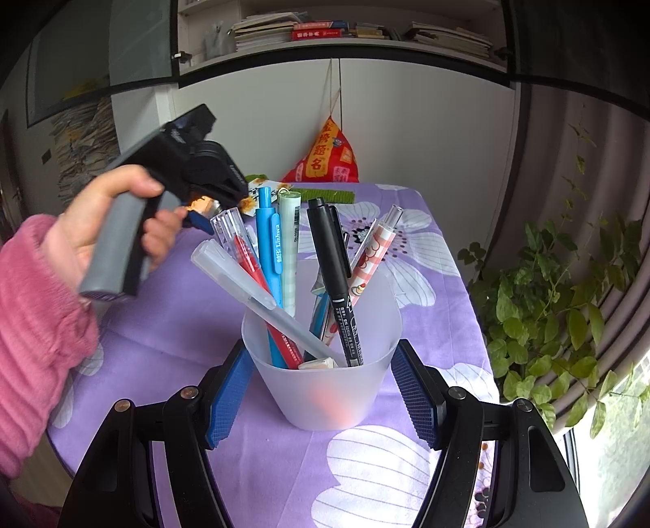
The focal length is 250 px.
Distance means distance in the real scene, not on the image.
Between the spot at (x=411, y=323) and the spot at (x=287, y=483), the distance is 17 centimetres.
Between the spot at (x=326, y=441) and the spot at (x=225, y=328), the distance is 13 centimetres.
Between the spot at (x=329, y=440) and the spot at (x=134, y=146), the distance is 26 centimetres.
The depth of the spot at (x=326, y=441) is 14 centimetres.
Of the spot at (x=225, y=328) and the spot at (x=329, y=440), the lower depth value goes to the spot at (x=329, y=440).
Relative to the camera, the spot at (x=447, y=335) is deeper than the spot at (x=134, y=146) by 7 centimetres.
Of the spot at (x=287, y=483) and the spot at (x=411, y=323), the more distant from the viewpoint is the spot at (x=411, y=323).
